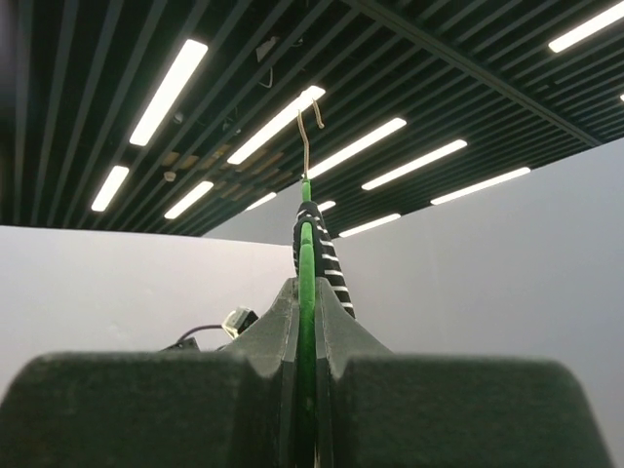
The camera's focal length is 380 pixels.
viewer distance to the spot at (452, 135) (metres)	3.05
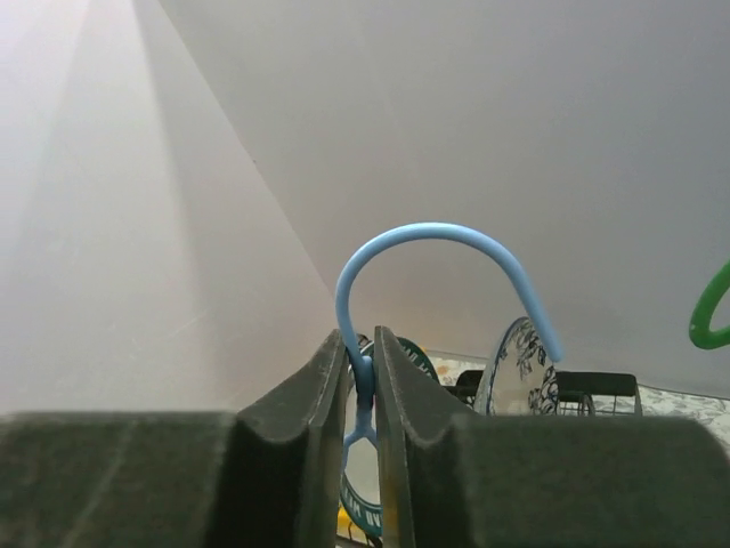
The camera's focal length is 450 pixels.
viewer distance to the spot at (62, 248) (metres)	0.73
